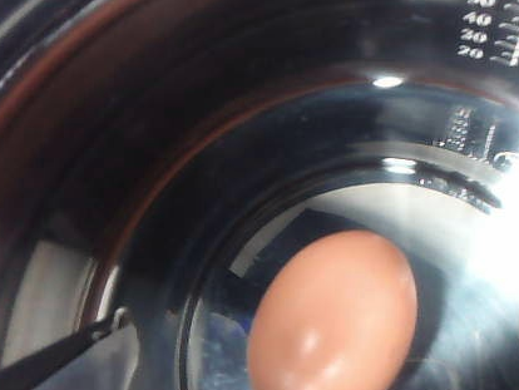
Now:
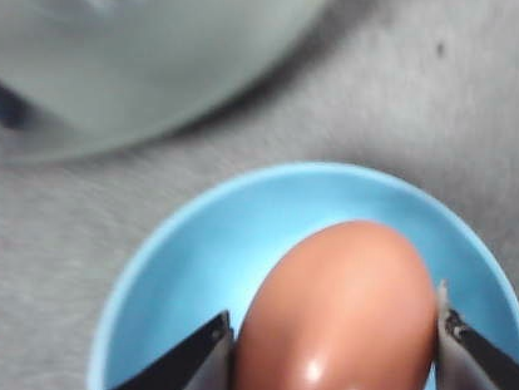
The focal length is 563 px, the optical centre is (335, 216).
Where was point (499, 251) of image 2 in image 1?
out of view
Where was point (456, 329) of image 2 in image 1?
on the gripper
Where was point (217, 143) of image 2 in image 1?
out of view
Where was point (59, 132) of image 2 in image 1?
out of view
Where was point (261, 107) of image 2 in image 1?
out of view
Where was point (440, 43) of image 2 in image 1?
out of view
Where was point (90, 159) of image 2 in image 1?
out of view
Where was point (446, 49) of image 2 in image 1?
out of view
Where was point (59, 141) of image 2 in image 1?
out of view
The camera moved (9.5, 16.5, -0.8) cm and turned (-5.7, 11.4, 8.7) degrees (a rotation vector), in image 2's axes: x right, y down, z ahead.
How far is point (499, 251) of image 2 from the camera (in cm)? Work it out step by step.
Match in image 1: out of view, so can't triangulate
Depth ~ 22.0 cm
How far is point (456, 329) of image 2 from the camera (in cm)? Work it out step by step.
Match in image 1: it moves with the camera, so can't triangulate
Depth ~ 12.0 cm
